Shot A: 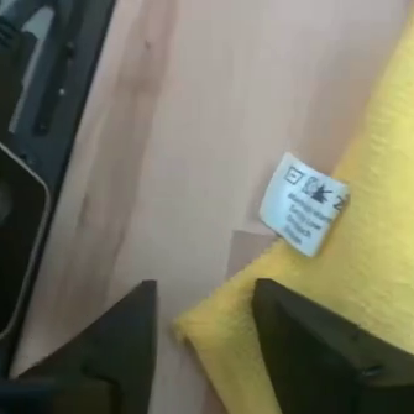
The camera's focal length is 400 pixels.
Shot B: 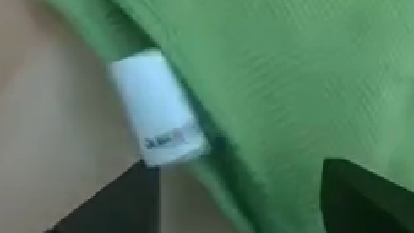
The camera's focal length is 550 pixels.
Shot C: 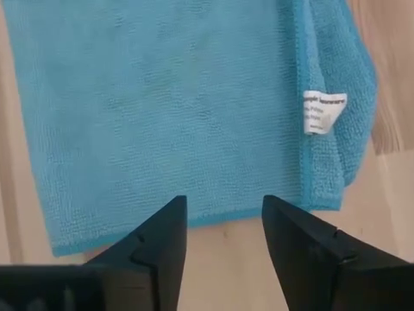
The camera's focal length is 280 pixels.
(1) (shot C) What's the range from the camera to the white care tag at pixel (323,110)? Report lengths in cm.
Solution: roughly 15.0 centimeters
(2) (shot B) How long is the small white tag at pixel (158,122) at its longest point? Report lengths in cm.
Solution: roughly 2.3 centimeters
